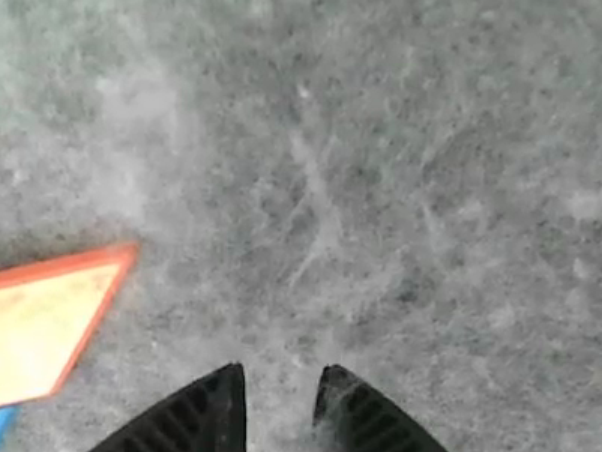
<question>Estimate depth: the spot at pixel x=349, y=400.</question>
<answer>I'd say 11.6 centimetres.</answer>
<question>What's the range from the camera to the spot at pixel x=424, y=445?</question>
<answer>Roughly 10.1 centimetres.</answer>
<question>What depth would a depth sensor at the camera report for the spot at pixel x=17, y=171?</question>
<answer>The camera is 12.7 centimetres from the spot at pixel x=17, y=171.</answer>
<question>Checking: how far is the spot at pixel x=51, y=251 from my camera right now?</question>
<answer>The depth is 13.0 centimetres.</answer>
